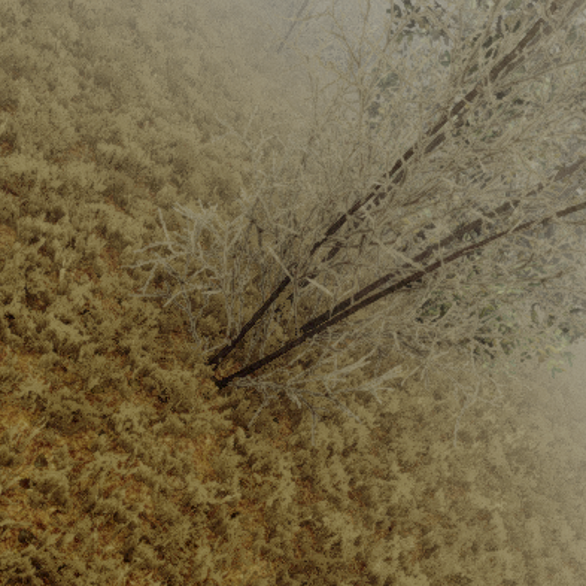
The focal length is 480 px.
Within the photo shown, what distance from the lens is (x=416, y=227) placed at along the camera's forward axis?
17.6 feet

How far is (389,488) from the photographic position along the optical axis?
7.37 m

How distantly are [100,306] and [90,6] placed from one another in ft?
29.6

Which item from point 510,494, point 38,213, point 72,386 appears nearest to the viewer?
point 72,386

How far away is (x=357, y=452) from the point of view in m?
7.29

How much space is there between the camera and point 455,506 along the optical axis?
26.3ft

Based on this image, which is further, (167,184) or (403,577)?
(167,184)

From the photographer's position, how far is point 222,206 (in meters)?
10.5

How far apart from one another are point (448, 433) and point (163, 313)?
643 centimetres

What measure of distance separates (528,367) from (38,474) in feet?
44.3

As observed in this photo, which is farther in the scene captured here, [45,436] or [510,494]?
[510,494]

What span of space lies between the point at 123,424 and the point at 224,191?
623 centimetres

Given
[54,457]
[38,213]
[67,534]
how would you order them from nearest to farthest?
1. [67,534]
2. [54,457]
3. [38,213]

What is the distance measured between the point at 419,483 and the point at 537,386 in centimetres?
755

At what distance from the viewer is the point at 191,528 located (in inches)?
205

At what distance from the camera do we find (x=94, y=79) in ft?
35.8

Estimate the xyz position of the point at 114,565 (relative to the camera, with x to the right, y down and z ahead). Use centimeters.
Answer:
(-167, 258, 439)

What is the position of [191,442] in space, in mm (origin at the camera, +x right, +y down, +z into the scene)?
(-1299, 1970, 6170)

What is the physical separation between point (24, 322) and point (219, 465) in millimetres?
2934

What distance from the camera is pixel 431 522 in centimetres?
768

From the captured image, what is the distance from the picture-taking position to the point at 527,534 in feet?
27.3

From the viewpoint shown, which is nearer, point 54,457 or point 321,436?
point 54,457

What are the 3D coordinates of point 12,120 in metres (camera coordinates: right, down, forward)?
(-4.12, -2.50, 7.78)
